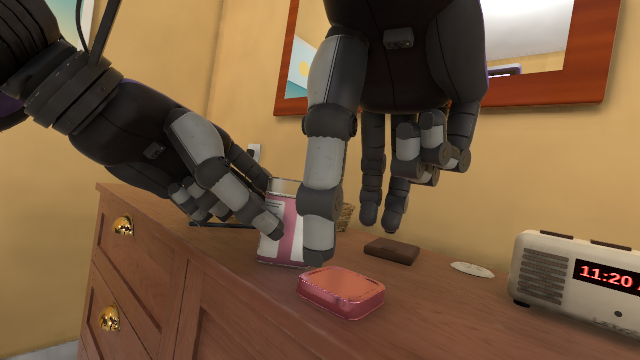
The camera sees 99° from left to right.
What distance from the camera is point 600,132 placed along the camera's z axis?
473 millimetres

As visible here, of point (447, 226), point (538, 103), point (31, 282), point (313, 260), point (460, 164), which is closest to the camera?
point (313, 260)

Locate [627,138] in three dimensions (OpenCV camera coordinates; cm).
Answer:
(50.3, -6.8, 45.1)

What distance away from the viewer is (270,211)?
339 mm

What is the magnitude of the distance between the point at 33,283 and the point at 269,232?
4.222ft

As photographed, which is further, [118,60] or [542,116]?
[118,60]

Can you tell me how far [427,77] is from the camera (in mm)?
247

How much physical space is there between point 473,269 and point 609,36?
0.449 m

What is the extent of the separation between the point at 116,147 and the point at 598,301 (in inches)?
21.82

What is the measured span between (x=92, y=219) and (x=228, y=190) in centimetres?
120.0

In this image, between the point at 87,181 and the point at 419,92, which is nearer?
the point at 419,92

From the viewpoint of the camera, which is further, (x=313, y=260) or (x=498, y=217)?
(x=498, y=217)

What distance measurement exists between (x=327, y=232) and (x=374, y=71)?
15.9cm

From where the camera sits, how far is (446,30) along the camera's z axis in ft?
0.647

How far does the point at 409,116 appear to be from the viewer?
12.40 inches

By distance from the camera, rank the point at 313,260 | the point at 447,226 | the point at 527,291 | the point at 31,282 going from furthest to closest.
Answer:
the point at 31,282 → the point at 447,226 → the point at 527,291 → the point at 313,260

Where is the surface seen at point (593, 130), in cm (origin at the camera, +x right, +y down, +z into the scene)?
(47.4, -8.6, 47.9)

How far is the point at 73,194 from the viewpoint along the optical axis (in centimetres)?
109.6

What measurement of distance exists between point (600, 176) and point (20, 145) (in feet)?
5.313

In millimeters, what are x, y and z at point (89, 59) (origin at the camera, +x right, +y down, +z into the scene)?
(-216, -113, 259)

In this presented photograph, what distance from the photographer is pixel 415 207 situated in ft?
2.204

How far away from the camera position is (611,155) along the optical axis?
46.1 centimetres

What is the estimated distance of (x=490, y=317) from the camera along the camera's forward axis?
0.306 meters
